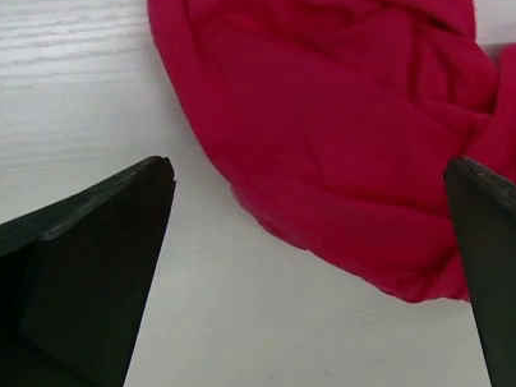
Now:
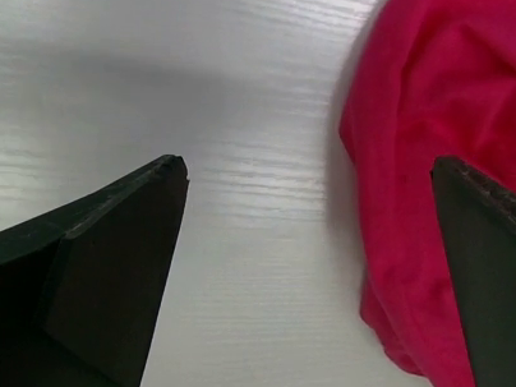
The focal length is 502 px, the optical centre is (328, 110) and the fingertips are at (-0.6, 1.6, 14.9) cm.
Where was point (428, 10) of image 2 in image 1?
out of view
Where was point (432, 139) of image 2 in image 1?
[233, 30]
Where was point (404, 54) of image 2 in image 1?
out of view
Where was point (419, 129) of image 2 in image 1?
[220, 24]
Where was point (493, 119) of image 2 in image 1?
out of view
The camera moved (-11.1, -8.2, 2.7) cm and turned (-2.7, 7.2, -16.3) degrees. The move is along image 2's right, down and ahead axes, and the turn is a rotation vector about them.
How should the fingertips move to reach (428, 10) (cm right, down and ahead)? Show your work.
Match in image 1: out of view, so can't triangulate
Depth by eye ≈ 20.7 cm
Right of the camera = (x - centre x) · depth / focal length = (428 - 328) · 20.7 / 502 = 4.1 cm
Down from the camera = (y - centre y) · depth / focal length = (10 - 110) · 20.7 / 502 = -4.1 cm
From the fingertips = (right, down, depth) - fingertips = (4.1, -4.1, 20.7) - (-0.6, 1.6, 14.9) = (4.7, -5.7, 5.8) cm
Would closing now pinch that exact spot? no
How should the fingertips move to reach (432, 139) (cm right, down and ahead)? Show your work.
Match in image 1: (233, 30)
Lens distortion: small
Without the rotation = (233, 30) rotated by (2.7, -7.2, 16.3) degrees = (196, -31)
Shift in x = 196 - 432 = -236 px
Pixels from centre = 196 - 328 = -132 px
Depth = (focal length · move right - pixels from centre · move ahead) / shift = (502 · (-11.1) - (-132) · 2.7) / (-236) = (-5572.2 - (-356.4)) / (-236) = -5215.8 / (-236) = 22.1 cm
Right of the camera = (x - centre x) · depth / focal length = (432 - 328) · 22.1 / 502 = 4.6 cm
Down from the camera = (y - centre y) · depth / focal length = (139 - 110) · 22.1 / 502 = 1.3 cm
From the fingertips = (right, down, depth) - fingertips = (4.6, 1.3, 22.1) - (-0.6, 1.6, 14.9) = (5.2, -0.3, 7.2) cm
Would closing now pinch that exact spot? no
